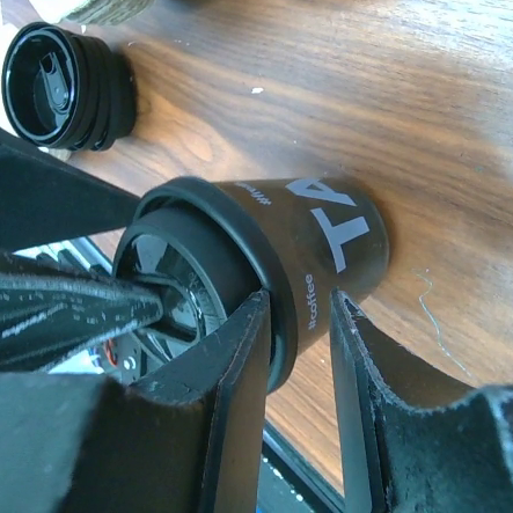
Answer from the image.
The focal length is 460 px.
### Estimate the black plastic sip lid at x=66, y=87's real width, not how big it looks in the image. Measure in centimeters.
Roughly 10 centimetres.

